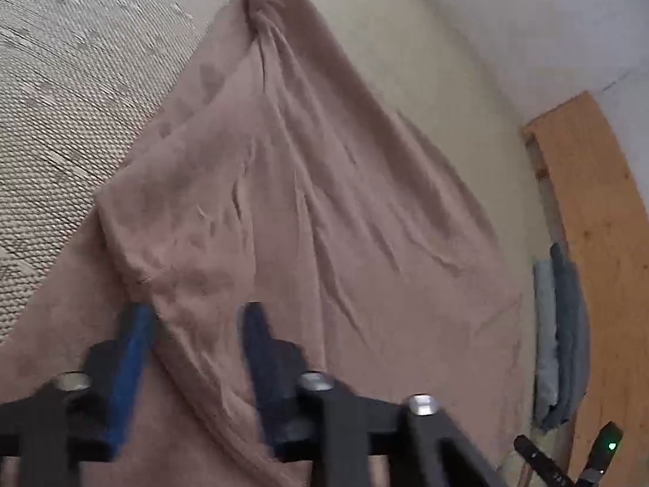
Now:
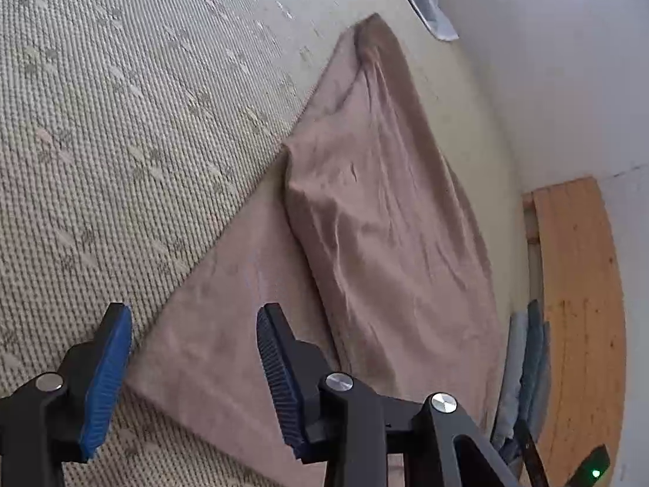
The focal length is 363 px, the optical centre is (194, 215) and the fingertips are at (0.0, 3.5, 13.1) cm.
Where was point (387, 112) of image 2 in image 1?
[290, 80]
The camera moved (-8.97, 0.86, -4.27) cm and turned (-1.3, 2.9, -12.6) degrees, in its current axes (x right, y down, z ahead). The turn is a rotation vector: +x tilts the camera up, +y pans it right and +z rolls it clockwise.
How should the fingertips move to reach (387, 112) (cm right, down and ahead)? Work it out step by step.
In image 1: (290, 80)
Lens distortion: too large to triangulate
Depth ~ 26.6 cm
Right of the camera ~ 16.2 cm
Down from the camera ~ -8.7 cm
Offset = (right, down, depth) - fingertips = (16.2, -8.7, 26.6) - (0.0, 3.5, 13.1) = (16.2, -12.2, 13.5) cm
Between the fingers? no
